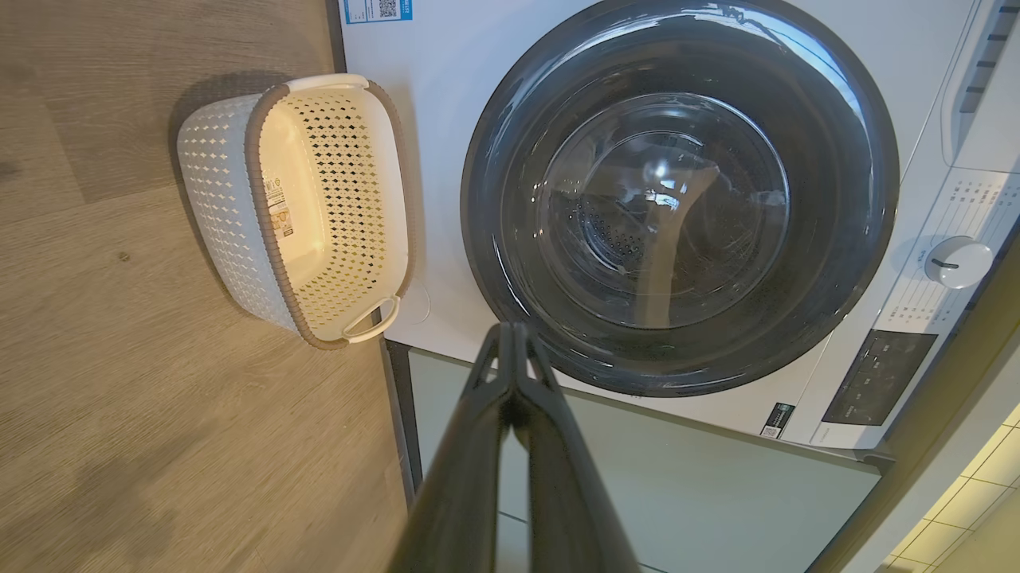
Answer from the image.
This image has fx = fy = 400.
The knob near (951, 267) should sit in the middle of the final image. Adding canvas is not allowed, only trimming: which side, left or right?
left
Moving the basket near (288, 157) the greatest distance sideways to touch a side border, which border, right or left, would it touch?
right
